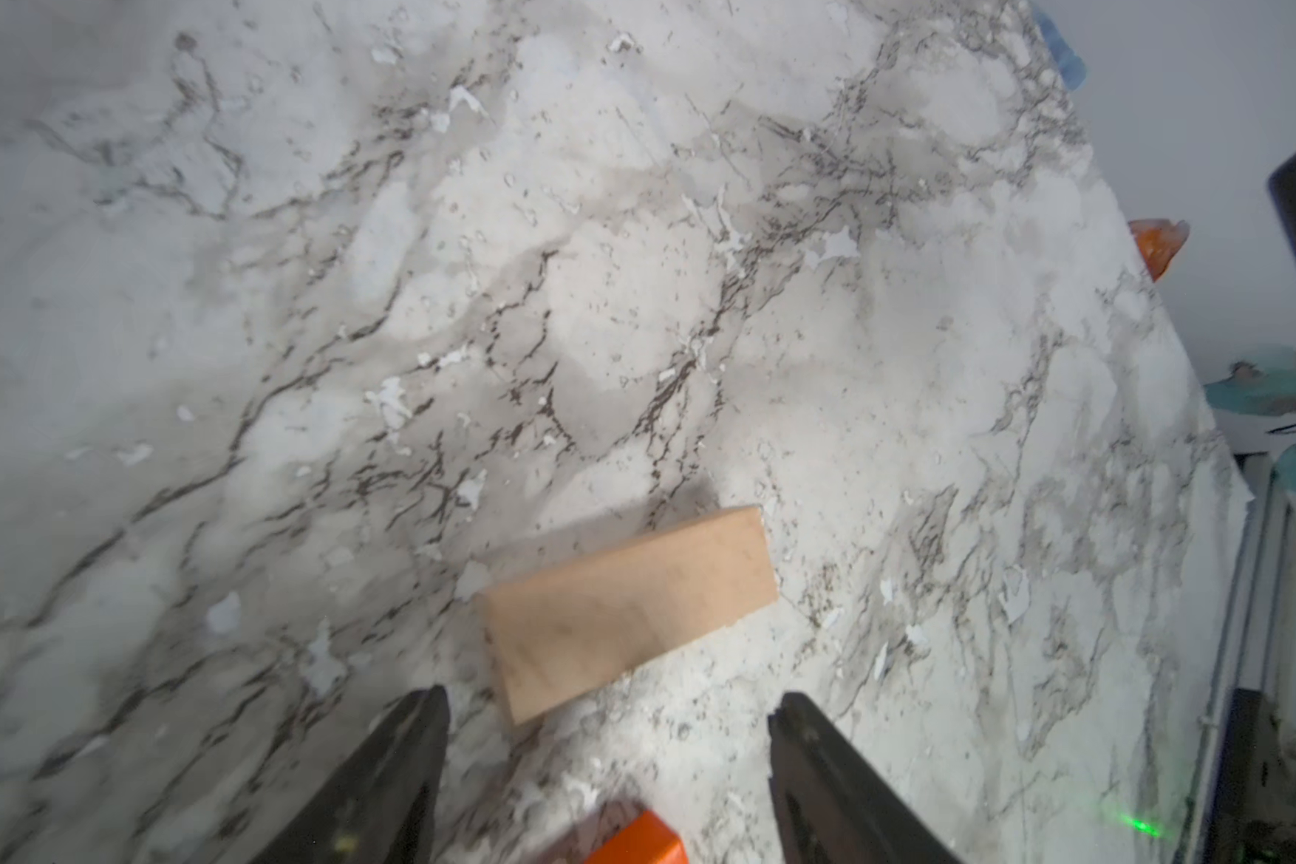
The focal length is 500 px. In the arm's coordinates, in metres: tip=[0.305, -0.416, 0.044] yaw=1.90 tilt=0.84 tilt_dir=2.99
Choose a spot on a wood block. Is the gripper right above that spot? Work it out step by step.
Wood block: at (578, 621)
Spot straight below the gripper: (575, 695)
Error right in the image ~ 0.001 m
Error up in the image ~ 0.015 m
Image right, in the arm's axes = (cos(yaw), sin(yaw)) = (cos(1.90), sin(1.90)) = (-0.323, 0.946)
Image up, in the arm's axes = (-sin(yaw), cos(yaw)) = (-0.946, -0.323)
Move = error right * image right + error up * image up = 0.001 * (-0.323, 0.946) + 0.015 * (-0.946, -0.323) = (-0.015, -0.004) m
Goal = tip + move = (0.305, -0.416) + (-0.015, -0.004) = (0.290, -0.420) m
Length of the move = sqrt((-0.015)**2 + (-0.004)**2) = 0.016 m
Lined up (within 0.02 m)? 0.016 < 0.02, so yes
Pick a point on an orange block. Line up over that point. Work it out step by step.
Orange block: at (657, 837)
Spot straight below the gripper: (575, 695)
Error right in the image ~ 0.025 m
Error up in the image ~ -0.032 m
Image right, in the arm's axes = (cos(yaw), sin(yaw)) = (cos(1.90), sin(1.90)) = (-0.323, 0.946)
Image up, in the arm's axes = (-sin(yaw), cos(yaw)) = (-0.946, -0.323)
Move = error right * image right + error up * image up = 0.025 * (-0.323, 0.946) + (-0.032) * (-0.946, -0.323) = (0.022, 0.034) m
Goal = tip + move = (0.305, -0.416) + (0.022, 0.034) = (0.327, -0.382) m
Length of the move = sqrt(0.022**2 + 0.034**2) = 0.040 m
Lined up before the move (within 0.02 m)? 0.040 >= 0.02, so no
